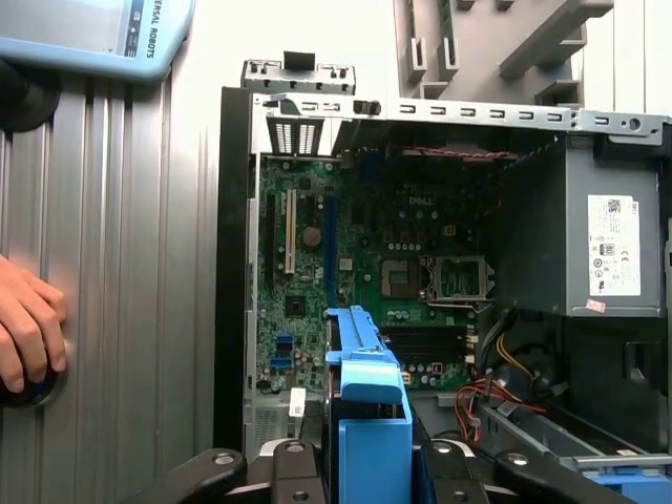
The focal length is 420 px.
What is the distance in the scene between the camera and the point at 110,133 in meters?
0.437

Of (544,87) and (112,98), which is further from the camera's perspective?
(544,87)

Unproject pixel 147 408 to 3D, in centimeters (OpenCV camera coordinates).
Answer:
(-19.9, 16.0, 43.5)

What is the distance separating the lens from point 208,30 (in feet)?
1.476

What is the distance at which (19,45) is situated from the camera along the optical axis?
0.400m

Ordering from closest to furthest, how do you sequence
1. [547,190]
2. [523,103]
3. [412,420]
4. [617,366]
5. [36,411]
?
1. [412,420]
2. [547,190]
3. [617,366]
4. [36,411]
5. [523,103]

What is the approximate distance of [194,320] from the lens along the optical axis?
442 millimetres

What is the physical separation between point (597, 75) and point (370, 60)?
0.913ft

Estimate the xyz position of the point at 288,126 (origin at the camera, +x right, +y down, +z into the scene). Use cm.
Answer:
(-4.0, -11.0, 34.7)

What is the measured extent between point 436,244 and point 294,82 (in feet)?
0.735

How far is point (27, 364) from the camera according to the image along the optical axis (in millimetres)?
375

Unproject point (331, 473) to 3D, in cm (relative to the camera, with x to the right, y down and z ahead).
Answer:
(-0.1, 6.4, 12.2)

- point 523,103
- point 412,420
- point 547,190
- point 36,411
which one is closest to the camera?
point 412,420

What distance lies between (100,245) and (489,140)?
0.391m

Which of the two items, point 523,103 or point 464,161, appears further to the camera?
point 523,103

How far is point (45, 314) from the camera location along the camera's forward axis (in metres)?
0.392

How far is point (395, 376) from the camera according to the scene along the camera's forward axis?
0.396ft

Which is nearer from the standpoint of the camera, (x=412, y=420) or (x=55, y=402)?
(x=412, y=420)

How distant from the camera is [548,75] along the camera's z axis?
0.480 m

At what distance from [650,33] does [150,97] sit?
59.5cm

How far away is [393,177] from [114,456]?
41.4cm

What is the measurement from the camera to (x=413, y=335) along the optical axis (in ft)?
1.440

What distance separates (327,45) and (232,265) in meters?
0.313
